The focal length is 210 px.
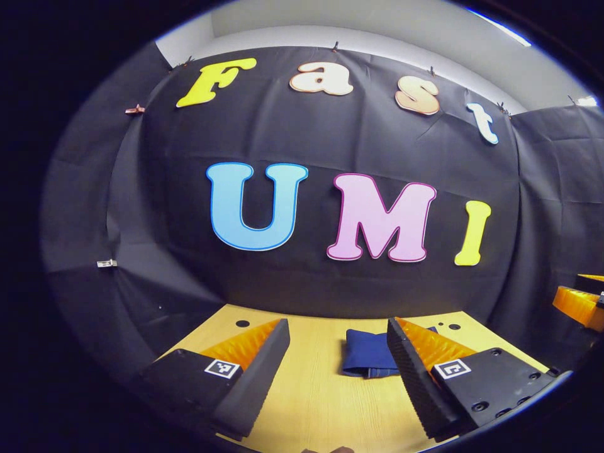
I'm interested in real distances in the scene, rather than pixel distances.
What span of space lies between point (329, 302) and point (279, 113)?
0.76 m

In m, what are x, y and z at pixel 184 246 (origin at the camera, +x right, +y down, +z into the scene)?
(-0.445, 0.081, 0.661)

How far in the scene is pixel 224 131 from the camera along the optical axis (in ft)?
1.94

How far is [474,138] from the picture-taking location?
0.53 metres

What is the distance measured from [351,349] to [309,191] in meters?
0.54

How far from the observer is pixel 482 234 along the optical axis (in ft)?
1.85

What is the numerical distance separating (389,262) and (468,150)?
2.002 ft

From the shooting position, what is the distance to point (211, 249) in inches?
25.87

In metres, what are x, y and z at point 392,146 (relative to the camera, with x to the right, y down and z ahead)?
(0.288, -0.304, 0.568)

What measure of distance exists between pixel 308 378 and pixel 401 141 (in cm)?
85.2

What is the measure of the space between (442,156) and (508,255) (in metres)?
0.64

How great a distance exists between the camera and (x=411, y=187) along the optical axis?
574mm

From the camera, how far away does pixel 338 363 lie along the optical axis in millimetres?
429

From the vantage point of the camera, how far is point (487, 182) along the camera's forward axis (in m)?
0.54

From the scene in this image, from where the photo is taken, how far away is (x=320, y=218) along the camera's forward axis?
60.8 cm

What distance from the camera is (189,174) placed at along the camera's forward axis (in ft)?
2.02

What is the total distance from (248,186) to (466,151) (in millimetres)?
825

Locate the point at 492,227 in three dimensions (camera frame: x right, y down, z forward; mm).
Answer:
(777, -1, 556)
